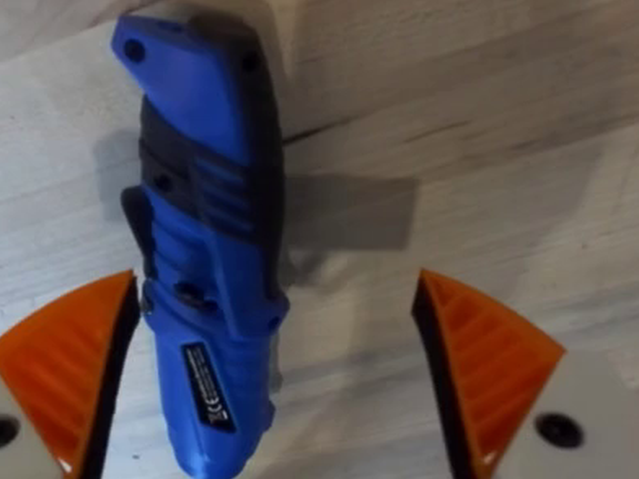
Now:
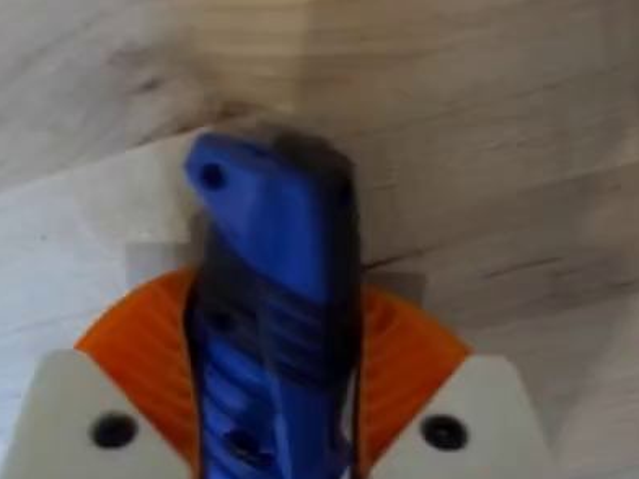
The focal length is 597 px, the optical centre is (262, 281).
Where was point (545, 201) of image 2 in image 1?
[451, 69]
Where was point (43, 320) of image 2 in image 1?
[17, 194]
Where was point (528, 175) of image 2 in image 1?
[436, 45]
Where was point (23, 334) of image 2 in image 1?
[0, 209]
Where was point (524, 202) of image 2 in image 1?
[433, 71]
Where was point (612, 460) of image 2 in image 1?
[518, 306]
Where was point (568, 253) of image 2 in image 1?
[473, 118]
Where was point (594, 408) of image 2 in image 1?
[501, 259]
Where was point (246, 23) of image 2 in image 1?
out of view
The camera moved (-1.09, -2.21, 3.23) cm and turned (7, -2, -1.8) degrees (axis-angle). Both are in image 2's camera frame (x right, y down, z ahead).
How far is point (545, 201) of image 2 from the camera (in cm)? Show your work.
Match in image 1: (451, 69)
Lens distortion: small
Without the rotation = (451, 69) rotated by (-7, 2, 1.8) degrees = (473, 152)
Parallax in x = 473 − 545 = -72 px
Pixels from centre = 473 − 262 = 211 px
Depth = (focal length × move right − pixels from centre × move ahead) ÷ parallax = (597 × (-1.09) − 211 × 3.23) ÷ (-72) = (-650.73 − 681.53) ÷ (-72) = -1332.26 ÷ (-72) = 18.5 cm
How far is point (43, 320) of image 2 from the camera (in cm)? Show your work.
Match in image 1: (17, 194)
Lens distortion: small
Without the rotation = (17, 194) rotated by (-7, 2, 1.8) degrees = (45, 261)
Parallax in y = 261 − 320 = -59 px
Pixels from centre = 261 − 281 = -20 px
Depth = (focal length × move down − pixels from centre × move ahead) ÷ parallax = (597 × (-2.21) − (-20) × 3.23) ÷ (-59) = (-1319.37 − (-64.6)) ÷ (-59) = -1254.77 ÷ (-59) = 21.3 cm
